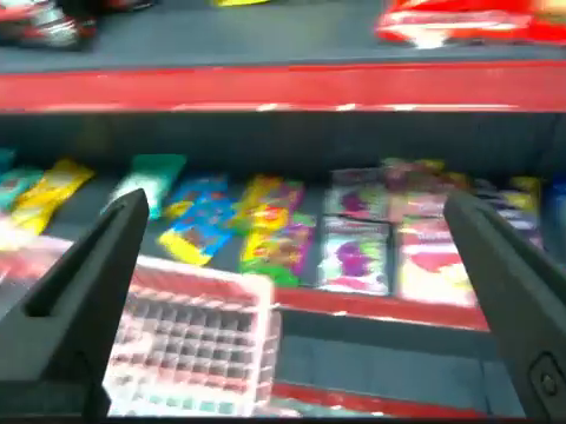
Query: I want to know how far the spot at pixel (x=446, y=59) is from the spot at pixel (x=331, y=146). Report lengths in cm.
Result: 48.2 cm
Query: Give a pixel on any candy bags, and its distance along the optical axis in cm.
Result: (x=351, y=246), 69.6 cm
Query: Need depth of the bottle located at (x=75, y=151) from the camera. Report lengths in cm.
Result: no bottle in view
